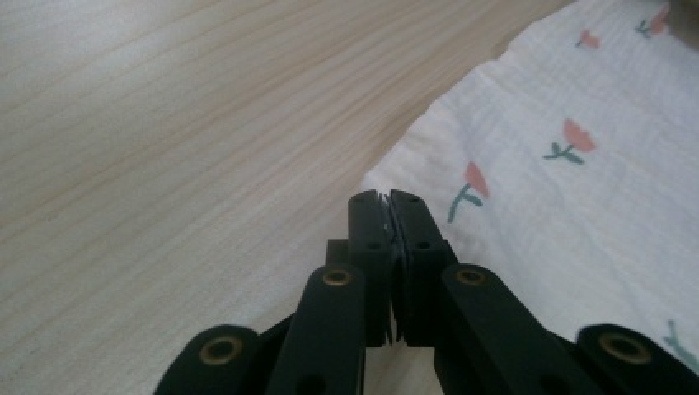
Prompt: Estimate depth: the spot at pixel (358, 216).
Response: Maybe 91 millimeters.

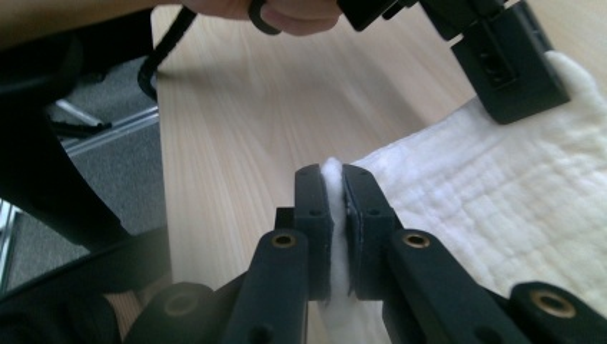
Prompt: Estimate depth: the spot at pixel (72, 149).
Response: Maybe 1170 millimeters.

